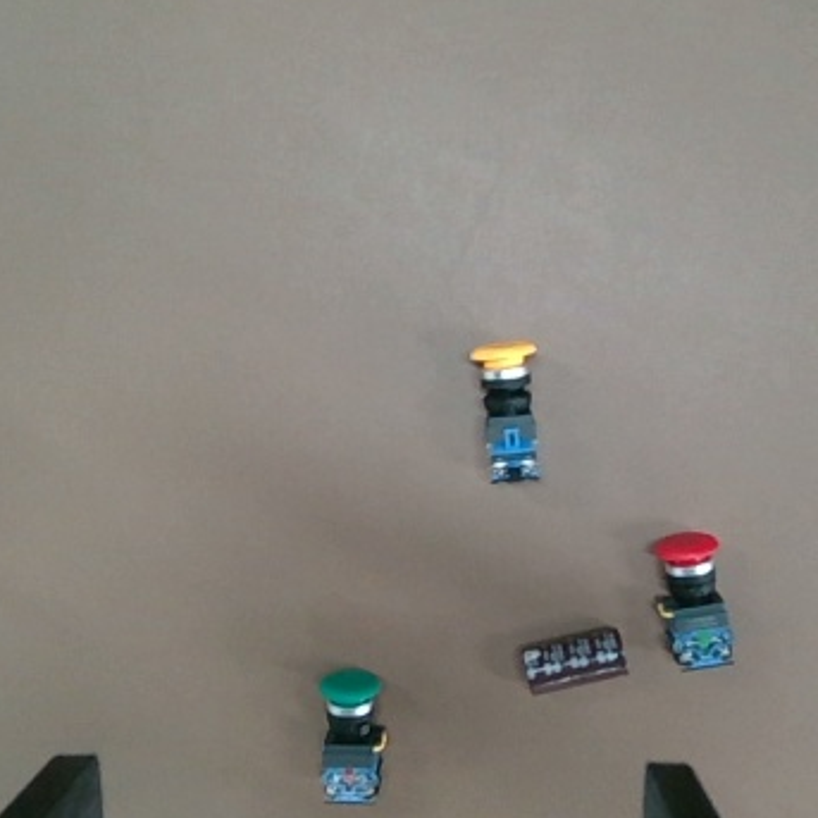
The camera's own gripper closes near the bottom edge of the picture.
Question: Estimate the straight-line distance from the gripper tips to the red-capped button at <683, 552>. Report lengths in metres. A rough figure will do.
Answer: 0.42

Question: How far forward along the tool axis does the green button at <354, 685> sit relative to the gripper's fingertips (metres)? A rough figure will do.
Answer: 0.40

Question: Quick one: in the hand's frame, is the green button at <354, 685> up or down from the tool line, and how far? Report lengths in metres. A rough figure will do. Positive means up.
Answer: -0.13

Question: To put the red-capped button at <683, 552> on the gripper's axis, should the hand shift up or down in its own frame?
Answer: down

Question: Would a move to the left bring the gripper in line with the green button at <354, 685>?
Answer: yes

